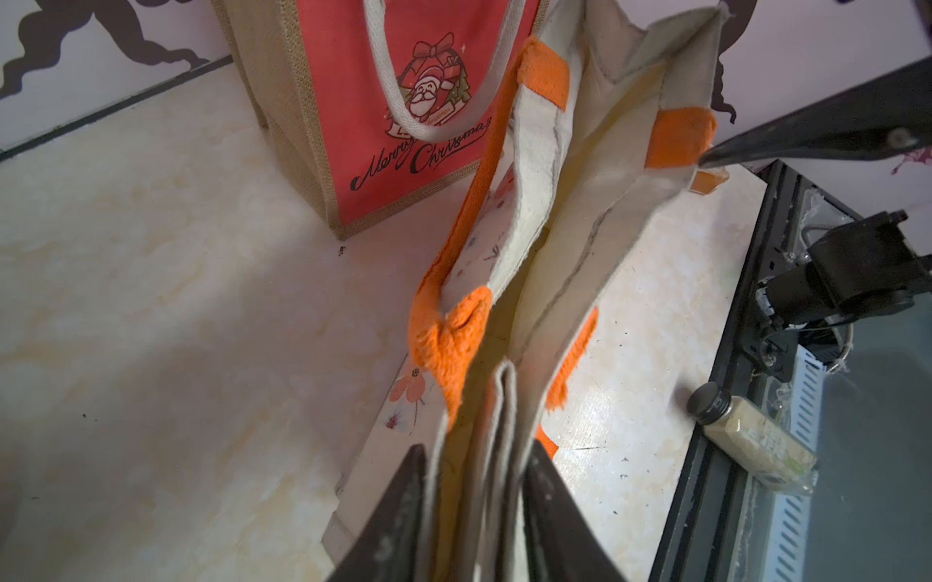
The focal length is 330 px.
Left/right offset of the bag at column 357, row 162 with respect to the end effector in millimetres? Roughly is fine. Say it as you would aloud.
Answer: left by one hundred seven millimetres
Could you work out how far sideways the hand needs to shift to line up with the orange strap at column 444, row 340 in millimetres? Roughly is fine. Say it as you would aloud.
Answer: left by seven millimetres
Looking at the wrist feed, should the fingers be moved up or down to point at the orange strap at column 444, row 340?
Answer: up
how far forward must the claw go to be level with the orange strap at column 444, row 340
Give it in millimetres. Roughly is fine. Say it as you would aloud.
Answer: thirteen millimetres
In the gripper's own coordinates, how far up or down is the bag at column 357, row 162 from its approach axis in millimetres? Roughly is fine. Say it as you would aloud.
Answer: up by forty millimetres
